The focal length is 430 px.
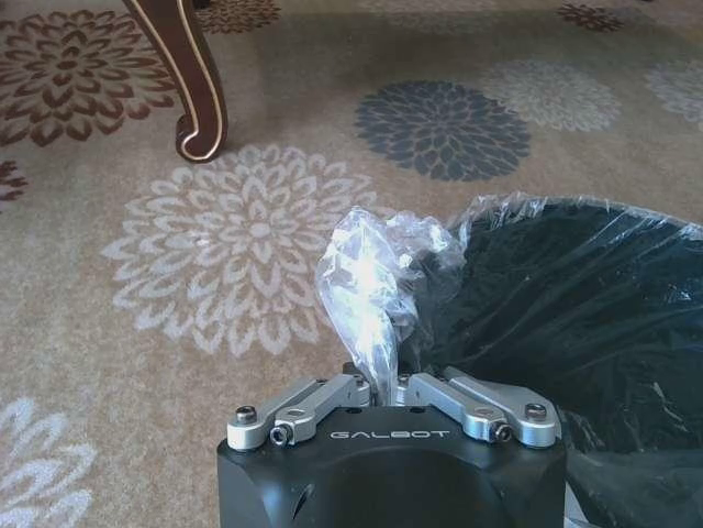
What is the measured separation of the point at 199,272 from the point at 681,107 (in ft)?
3.89

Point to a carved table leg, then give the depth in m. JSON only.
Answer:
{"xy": [192, 78], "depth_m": 0.672}

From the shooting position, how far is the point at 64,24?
107.0cm

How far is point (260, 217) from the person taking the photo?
0.71m

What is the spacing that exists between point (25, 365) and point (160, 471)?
0.23m

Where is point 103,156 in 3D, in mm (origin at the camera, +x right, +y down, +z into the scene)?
(-450, -204, 774)

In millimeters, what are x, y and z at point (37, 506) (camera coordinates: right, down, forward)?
(-317, 237, 432)

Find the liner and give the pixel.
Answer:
(363, 274)

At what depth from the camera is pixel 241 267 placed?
64.1 cm

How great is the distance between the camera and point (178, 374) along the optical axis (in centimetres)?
53.0

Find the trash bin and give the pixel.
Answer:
[593,318]

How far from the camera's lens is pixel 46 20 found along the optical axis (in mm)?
1075

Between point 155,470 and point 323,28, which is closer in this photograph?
point 155,470

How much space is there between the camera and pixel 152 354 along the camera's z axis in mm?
544

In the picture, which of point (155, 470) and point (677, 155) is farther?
point (677, 155)

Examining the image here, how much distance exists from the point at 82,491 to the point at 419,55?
3.710 feet

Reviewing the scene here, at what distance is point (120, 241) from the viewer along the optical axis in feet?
2.15

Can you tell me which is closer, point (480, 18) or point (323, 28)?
point (323, 28)

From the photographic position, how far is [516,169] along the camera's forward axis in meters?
0.84

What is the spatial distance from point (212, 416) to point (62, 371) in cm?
19.6
